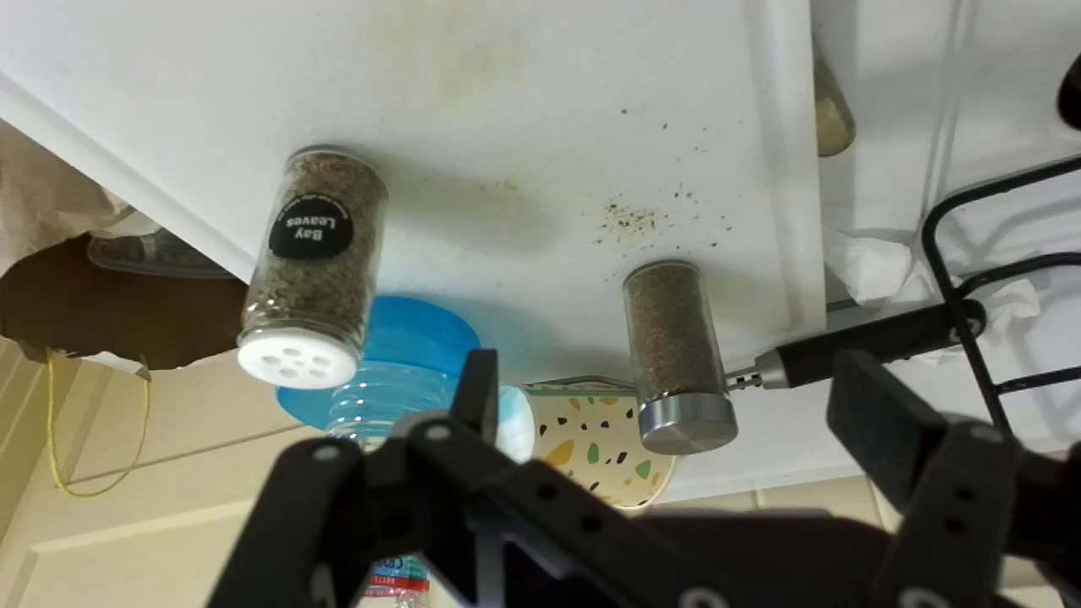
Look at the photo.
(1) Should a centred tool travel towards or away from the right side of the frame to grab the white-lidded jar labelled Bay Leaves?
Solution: away from
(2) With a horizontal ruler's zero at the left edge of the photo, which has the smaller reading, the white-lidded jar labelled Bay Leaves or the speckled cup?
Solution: the white-lidded jar labelled Bay Leaves
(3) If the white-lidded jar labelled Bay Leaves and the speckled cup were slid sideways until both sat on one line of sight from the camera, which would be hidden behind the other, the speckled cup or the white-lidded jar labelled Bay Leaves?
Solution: the speckled cup
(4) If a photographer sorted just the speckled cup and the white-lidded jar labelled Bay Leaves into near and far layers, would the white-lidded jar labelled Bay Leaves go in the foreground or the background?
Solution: the foreground
